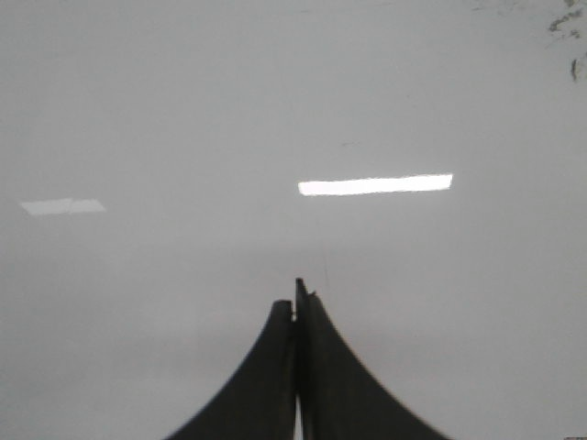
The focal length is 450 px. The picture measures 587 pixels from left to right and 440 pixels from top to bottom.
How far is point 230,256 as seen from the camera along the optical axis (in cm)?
31.6

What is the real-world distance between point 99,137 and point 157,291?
12.8cm

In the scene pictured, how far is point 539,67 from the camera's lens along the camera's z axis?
31.3cm

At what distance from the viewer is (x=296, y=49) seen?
33.2 cm

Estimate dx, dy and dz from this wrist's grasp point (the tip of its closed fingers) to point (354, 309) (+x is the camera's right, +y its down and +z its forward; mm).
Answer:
(39, 34, 181)

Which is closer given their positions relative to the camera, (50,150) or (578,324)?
(578,324)

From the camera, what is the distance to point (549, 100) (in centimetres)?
30.8

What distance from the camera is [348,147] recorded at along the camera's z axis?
316 millimetres

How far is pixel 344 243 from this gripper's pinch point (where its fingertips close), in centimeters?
19.5

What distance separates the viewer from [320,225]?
31.3 cm

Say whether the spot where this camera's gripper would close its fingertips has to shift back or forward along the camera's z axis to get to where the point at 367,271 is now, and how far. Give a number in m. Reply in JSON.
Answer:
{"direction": "forward", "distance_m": 0.186}

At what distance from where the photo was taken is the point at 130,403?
0.300 meters

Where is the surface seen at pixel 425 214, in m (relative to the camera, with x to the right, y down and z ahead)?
(0.091, 0.004, 0.305)

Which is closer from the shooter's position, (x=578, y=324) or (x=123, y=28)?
(x=578, y=324)

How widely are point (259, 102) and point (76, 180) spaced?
14.8 cm

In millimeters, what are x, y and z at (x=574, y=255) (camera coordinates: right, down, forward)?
(181, 29, 291)

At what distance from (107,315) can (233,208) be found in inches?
4.45

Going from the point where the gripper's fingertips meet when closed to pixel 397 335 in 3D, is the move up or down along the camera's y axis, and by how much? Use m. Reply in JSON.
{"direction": "down", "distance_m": 0.050}

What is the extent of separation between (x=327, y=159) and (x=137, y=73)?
0.162 metres

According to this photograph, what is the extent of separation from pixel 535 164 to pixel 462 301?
4.08 inches

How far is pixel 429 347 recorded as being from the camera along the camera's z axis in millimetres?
292

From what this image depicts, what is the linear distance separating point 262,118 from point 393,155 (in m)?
0.097

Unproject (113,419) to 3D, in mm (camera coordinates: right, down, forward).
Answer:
(-116, 137, 298)

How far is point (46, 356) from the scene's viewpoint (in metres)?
0.311
